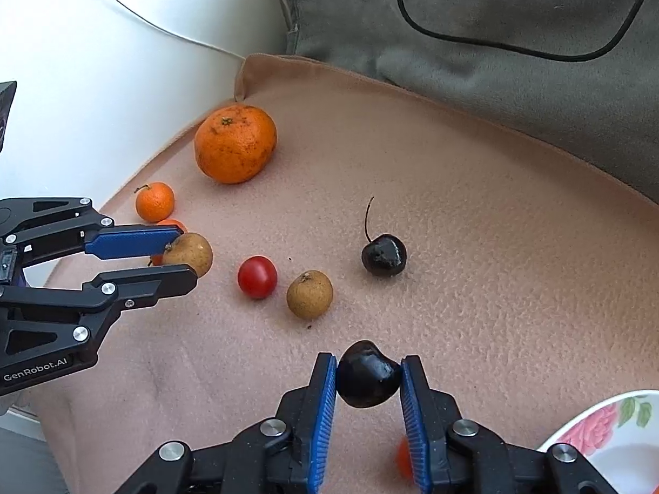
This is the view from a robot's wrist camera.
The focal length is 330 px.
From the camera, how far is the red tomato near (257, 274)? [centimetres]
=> 19.1 centimetres
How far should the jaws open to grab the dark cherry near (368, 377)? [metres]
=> 0.022 metres
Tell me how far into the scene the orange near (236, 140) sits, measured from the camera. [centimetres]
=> 22.6 centimetres
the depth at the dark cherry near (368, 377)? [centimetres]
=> 11.2 centimetres
